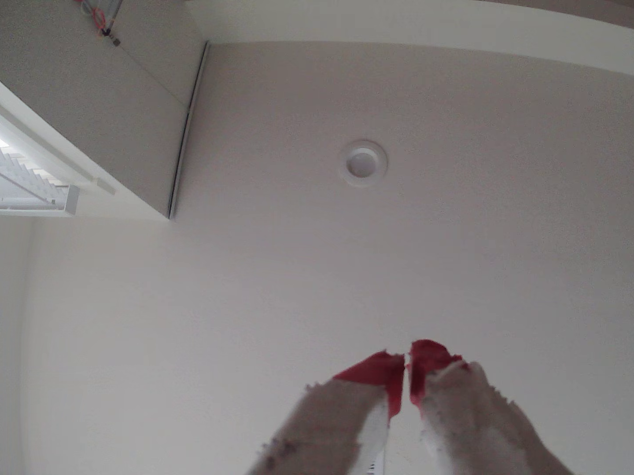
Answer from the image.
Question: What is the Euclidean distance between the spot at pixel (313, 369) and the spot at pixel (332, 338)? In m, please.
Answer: roughly 0.056 meters

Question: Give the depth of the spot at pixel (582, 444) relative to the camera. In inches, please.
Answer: roughly 27.9 inches

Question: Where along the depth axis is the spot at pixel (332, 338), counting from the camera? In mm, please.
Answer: roughly 811 millimeters

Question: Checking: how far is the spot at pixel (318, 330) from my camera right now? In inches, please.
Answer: roughly 32.1 inches

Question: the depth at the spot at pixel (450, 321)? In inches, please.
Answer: roughly 31.1 inches

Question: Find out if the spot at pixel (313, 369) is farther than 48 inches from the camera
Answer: no

